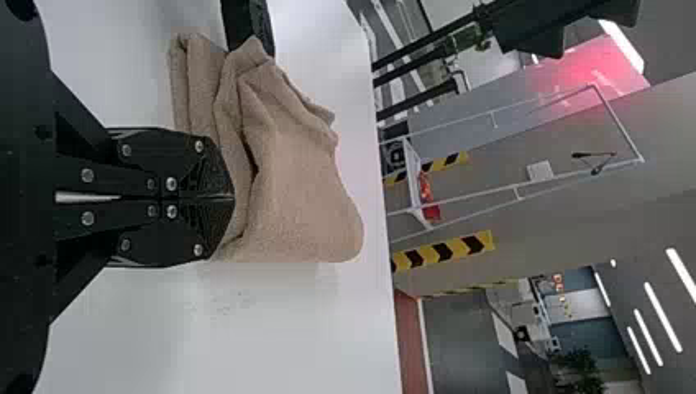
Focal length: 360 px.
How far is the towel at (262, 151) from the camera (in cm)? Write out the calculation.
Real span ≈ 17.5 cm
Endpoints: (236, 51), (292, 261)
Apparent span = sqrt((292 - 236)^2 + (261 - 51)^2) = 217 px
Depth = focal length * real span / apparent span = 360 * 17.5 / 217 = 29.0 cm
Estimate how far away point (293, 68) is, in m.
0.479
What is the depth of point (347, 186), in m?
0.519
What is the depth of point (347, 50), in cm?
70.8
